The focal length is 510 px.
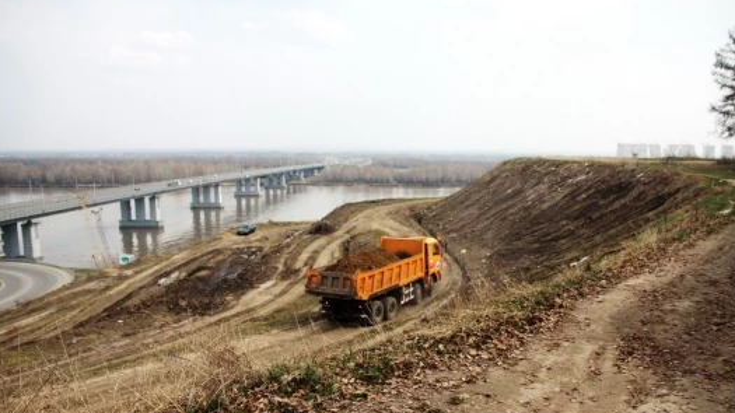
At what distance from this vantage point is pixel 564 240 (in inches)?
915

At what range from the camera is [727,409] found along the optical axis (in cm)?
620

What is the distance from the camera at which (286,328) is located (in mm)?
18412

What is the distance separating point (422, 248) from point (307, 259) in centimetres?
1211

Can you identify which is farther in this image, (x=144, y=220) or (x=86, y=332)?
(x=144, y=220)

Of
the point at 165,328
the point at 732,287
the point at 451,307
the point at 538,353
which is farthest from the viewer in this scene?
the point at 165,328

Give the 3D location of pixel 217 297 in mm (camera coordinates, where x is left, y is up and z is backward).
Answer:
(7401, -4517, -25772)

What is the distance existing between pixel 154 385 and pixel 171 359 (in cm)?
54

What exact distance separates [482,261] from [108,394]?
20.0 m

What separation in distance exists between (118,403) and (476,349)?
17.7ft

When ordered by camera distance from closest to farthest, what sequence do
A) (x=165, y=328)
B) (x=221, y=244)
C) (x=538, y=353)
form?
(x=538, y=353) → (x=165, y=328) → (x=221, y=244)

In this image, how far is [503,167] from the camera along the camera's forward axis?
4830 cm

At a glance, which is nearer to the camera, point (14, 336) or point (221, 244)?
point (14, 336)

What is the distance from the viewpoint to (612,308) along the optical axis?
404 inches

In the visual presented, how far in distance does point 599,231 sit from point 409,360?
1677cm

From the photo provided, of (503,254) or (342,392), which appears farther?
(503,254)

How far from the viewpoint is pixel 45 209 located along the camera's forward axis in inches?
2264

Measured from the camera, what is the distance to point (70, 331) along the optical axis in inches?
857

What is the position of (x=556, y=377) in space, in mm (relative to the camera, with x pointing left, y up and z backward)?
(-2787, -2516, -7452)

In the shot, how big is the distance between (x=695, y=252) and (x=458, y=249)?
1833cm

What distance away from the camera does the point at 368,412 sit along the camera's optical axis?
21.6ft

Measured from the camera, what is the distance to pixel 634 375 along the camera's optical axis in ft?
24.0

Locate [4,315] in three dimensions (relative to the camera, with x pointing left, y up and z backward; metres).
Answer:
(19.61, -5.92, -28.63)
